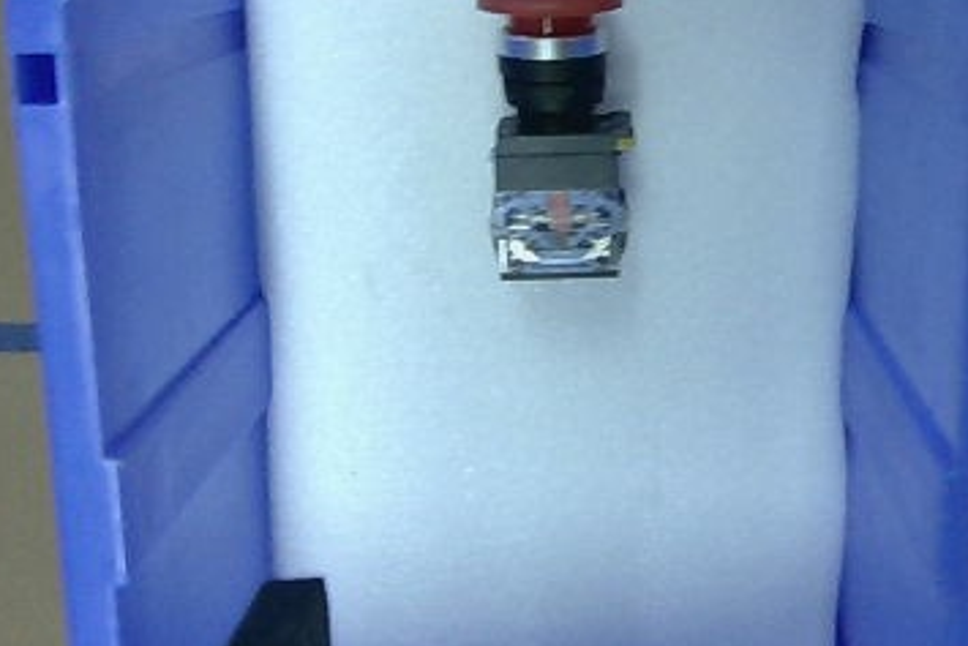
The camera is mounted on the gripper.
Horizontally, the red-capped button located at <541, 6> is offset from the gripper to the left.
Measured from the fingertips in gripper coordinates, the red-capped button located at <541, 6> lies 0.036 m to the left, 0.076 m up and 0.178 m forward.
